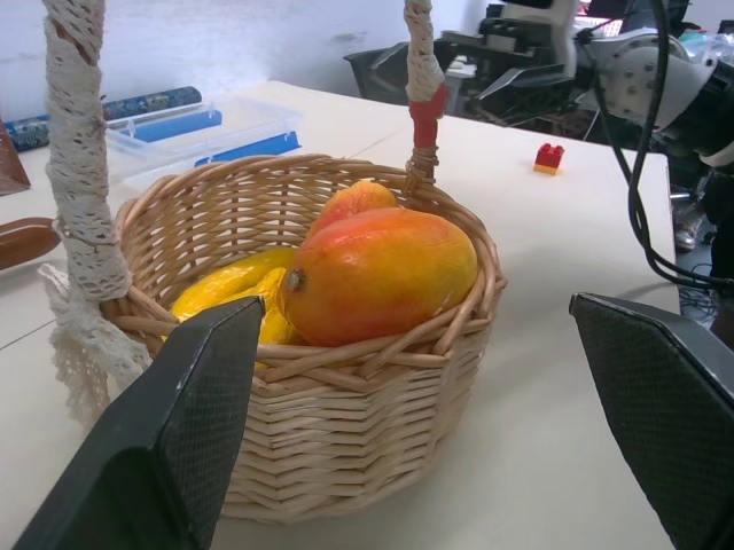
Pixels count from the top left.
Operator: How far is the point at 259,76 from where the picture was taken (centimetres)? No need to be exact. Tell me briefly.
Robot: 90 cm from the camera.
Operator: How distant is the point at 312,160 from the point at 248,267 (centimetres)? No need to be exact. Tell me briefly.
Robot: Close to 8 cm.
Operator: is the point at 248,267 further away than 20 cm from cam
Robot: Yep.
